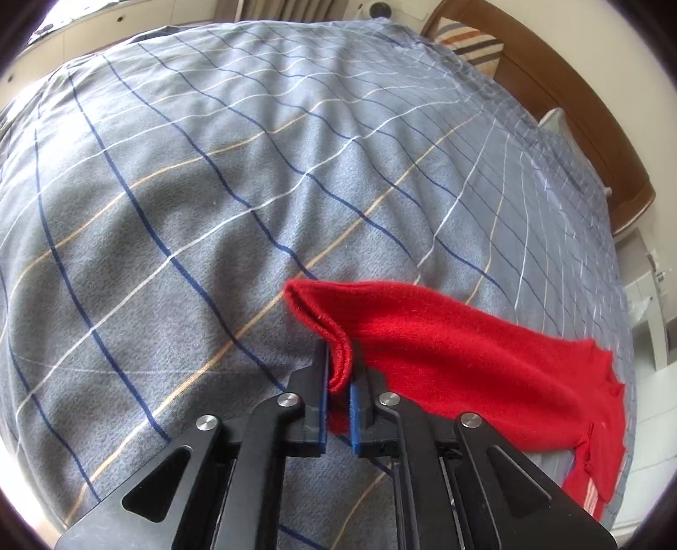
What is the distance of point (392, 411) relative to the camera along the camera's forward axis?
0.230ft

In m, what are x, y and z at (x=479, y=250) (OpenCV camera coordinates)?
(0.115, -0.020, 0.193)

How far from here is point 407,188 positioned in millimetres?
188

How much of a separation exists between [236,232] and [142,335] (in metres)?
0.07

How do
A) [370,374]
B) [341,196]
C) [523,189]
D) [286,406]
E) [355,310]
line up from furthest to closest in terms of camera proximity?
1. [523,189]
2. [341,196]
3. [355,310]
4. [370,374]
5. [286,406]

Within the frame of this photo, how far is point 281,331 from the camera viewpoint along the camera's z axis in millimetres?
114

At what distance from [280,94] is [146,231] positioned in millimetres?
176

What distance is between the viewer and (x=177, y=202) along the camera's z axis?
0.12m

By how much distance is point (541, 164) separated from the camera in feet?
2.11

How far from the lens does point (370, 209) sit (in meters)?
0.16

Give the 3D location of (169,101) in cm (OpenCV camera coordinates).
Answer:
(-13.5, -14.2, 14.6)

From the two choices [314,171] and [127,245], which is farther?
[314,171]

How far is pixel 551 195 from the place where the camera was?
1.486 feet

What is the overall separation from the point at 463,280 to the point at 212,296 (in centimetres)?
15.9

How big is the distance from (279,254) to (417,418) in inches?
3.85

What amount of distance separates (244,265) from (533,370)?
0.650 ft

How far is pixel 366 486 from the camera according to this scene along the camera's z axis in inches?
3.66

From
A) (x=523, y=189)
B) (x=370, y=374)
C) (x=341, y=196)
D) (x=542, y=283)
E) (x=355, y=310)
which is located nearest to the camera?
(x=370, y=374)

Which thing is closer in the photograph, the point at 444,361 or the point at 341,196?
the point at 444,361

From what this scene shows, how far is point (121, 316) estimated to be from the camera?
83mm

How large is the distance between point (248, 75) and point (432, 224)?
0.23 m

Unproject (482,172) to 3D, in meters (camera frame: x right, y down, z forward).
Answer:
(0.178, -0.127, 0.273)

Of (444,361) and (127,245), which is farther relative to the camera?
(444,361)
